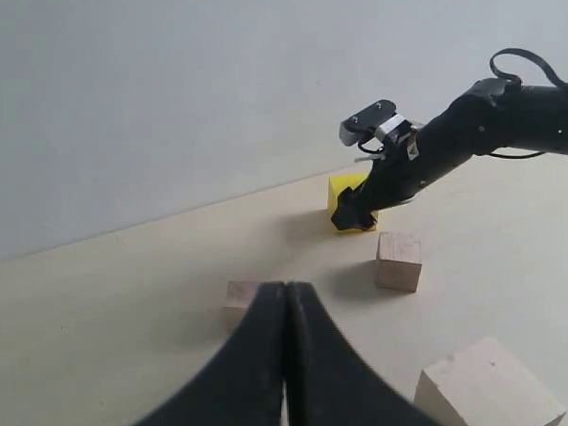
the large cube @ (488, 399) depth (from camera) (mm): 380
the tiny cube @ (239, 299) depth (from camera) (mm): 515
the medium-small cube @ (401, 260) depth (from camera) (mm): 546
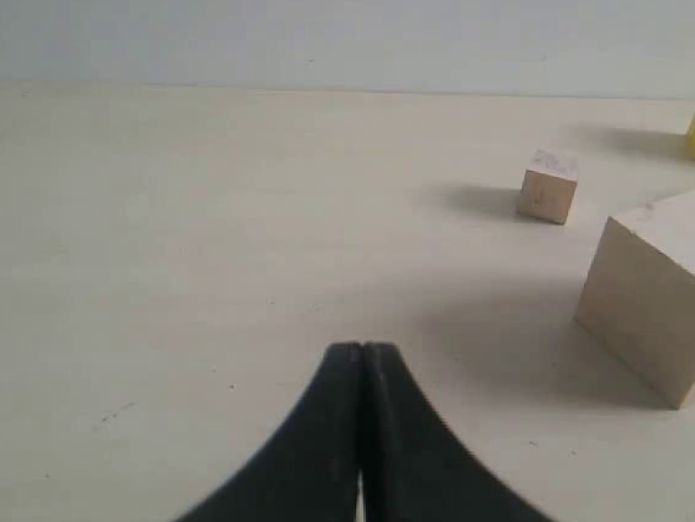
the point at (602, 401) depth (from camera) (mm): 335
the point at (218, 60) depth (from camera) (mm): 635
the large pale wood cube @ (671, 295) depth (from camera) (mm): 313
